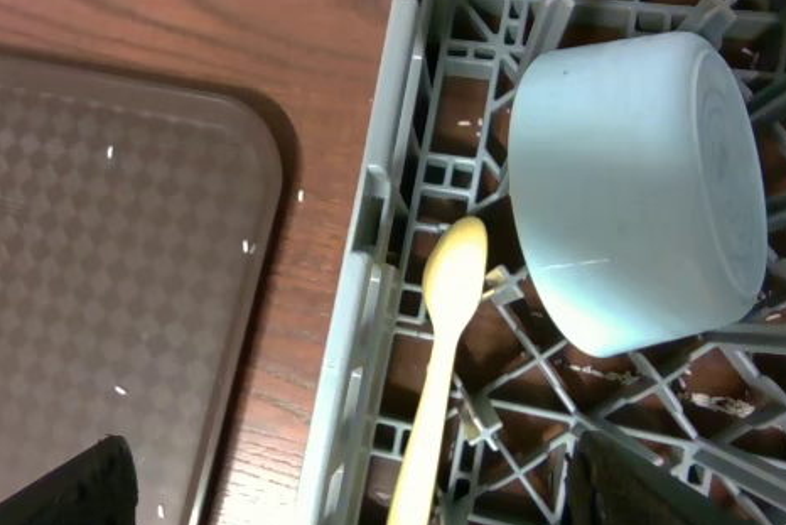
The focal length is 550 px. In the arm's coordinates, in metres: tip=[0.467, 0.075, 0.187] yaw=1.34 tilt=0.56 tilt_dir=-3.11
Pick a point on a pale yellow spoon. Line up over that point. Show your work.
Pale yellow spoon: at (430, 385)
Going straight down, the gripper lands at: (404, 391)
Gap right in the picture ≈ 0.014 m
Gap up in the picture ≈ 0.005 m
Picture right, in the arm's axes = (cos(yaw), sin(yaw)) = (cos(1.34), sin(1.34)) = (0.229, 0.973)
Picture up, in the arm's axes = (-sin(yaw), cos(yaw)) = (-0.973, 0.229)
Move = gap right × picture right + gap up × picture up = 0.014 × (0.229, 0.973) + 0.005 × (-0.973, 0.229) = (-0.002, 0.015) m
New position = tip + move = (0.467, 0.075) + (-0.002, 0.015) = (0.465, 0.090) m
Distance to move = √((-0.002)² + 0.015²) = 0.015 m
Lined up before moving (within 0.02 m)? 0.015 < 0.02, so yes
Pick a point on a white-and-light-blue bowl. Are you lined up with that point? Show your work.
White-and-light-blue bowl: at (635, 181)
Going straight down, the gripper lands at: (404, 391)
Gap right in the picture ≈ 0.075 m
Gap up in the picture ≈ 0.072 m
Picture right, in the arm's axes = (cos(yaw), sin(yaw)) = (cos(1.34), sin(1.34)) = (0.229, 0.973)
Picture up, in the arm's axes = (-sin(yaw), cos(yaw)) = (-0.973, 0.229)
Move = gap right × picture right + gap up × picture up = 0.075 × (0.229, 0.973) + 0.072 × (-0.973, 0.229) = (-0.053, 0.089) m
New position = tip + move = (0.467, 0.075) + (-0.053, 0.089) = (0.414, 0.164) m
Distance to move = √((-0.053)² + 0.089²) = 0.104 m
Lined up (within 0.02 m)? 0.104 ≥ 0.02, so no
